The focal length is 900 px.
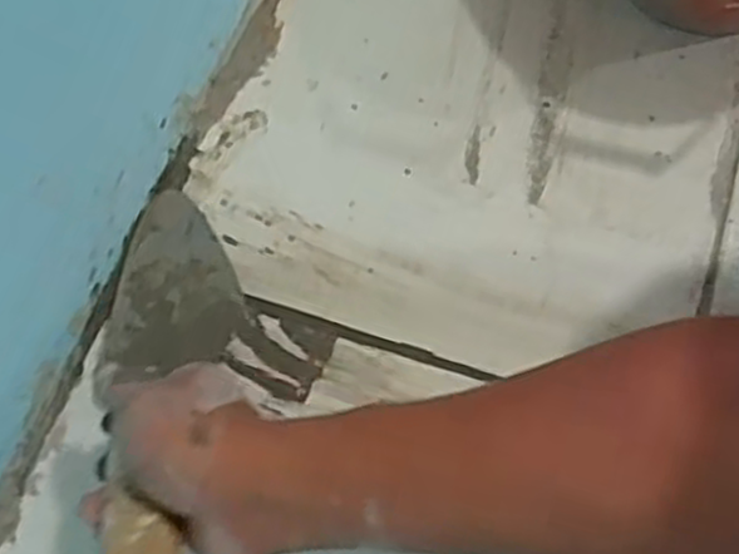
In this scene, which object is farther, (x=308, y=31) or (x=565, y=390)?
(x=308, y=31)

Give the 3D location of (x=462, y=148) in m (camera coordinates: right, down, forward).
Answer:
(0.071, -0.100, 0.686)

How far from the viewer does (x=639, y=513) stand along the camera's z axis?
0.374m

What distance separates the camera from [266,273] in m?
0.674

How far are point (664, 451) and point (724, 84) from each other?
0.426m

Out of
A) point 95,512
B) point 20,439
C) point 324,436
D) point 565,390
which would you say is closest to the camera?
point 565,390

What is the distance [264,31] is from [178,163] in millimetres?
127

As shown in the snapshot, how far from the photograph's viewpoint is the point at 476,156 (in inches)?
26.89

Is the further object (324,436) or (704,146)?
(704,146)

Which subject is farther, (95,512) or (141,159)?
(141,159)

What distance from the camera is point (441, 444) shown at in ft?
1.346

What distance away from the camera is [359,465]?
0.421 metres

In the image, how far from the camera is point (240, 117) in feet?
2.338

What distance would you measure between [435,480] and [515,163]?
336 mm

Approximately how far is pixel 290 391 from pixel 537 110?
0.279 m

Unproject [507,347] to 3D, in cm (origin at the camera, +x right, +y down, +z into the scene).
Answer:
(9.8, 4.9, 64.2)

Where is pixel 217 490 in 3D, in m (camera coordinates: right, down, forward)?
(-0.066, 0.094, 0.442)

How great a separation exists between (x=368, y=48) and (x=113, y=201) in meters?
0.227

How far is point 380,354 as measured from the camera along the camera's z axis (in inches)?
25.60

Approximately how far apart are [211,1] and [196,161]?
121mm

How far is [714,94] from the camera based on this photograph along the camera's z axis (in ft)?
2.236

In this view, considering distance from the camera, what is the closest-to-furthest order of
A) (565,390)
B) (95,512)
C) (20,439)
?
(565,390), (95,512), (20,439)

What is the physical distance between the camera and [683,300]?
2.102 ft
